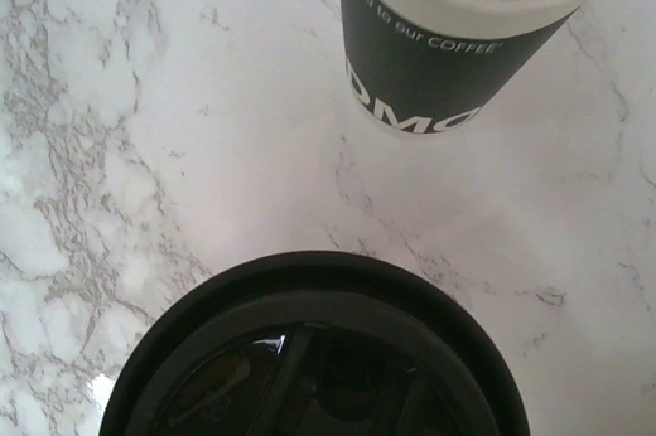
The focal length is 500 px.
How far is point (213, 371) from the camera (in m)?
0.09
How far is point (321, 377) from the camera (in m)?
0.09
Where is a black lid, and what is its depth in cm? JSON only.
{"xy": [313, 421], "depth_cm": 8.9}
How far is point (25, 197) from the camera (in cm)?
21.7
